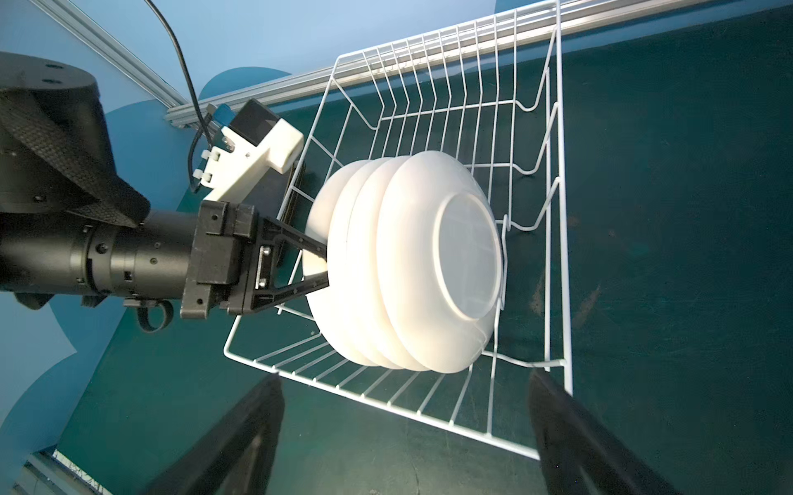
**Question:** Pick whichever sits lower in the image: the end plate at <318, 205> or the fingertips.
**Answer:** the fingertips

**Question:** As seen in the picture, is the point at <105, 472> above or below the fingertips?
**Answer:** below

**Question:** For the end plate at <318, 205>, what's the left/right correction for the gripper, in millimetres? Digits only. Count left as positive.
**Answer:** 68

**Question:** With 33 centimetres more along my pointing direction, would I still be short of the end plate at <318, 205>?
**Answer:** no

